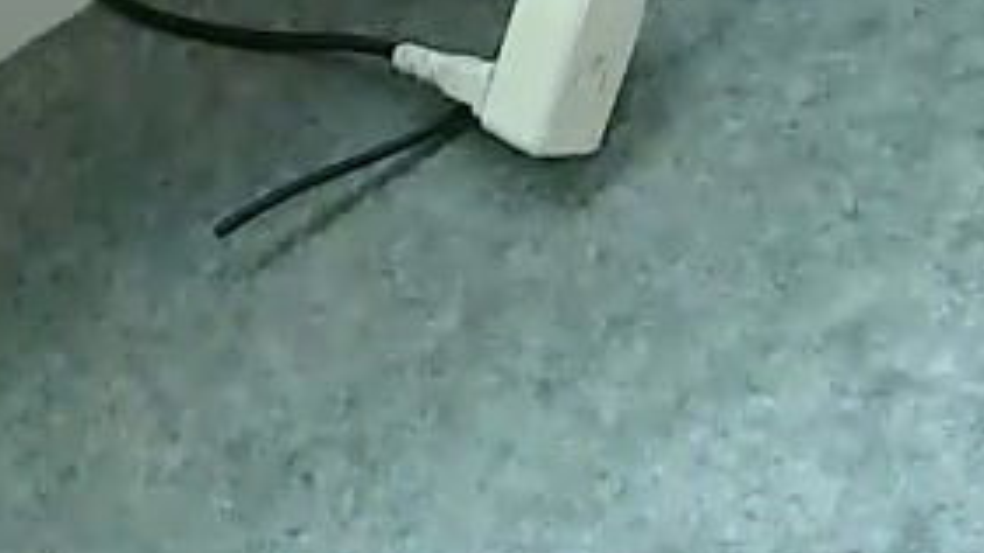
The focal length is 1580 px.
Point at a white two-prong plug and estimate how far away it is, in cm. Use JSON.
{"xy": [548, 89], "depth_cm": 38.6}
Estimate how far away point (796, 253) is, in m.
0.378
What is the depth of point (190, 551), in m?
0.415
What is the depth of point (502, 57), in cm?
39.4
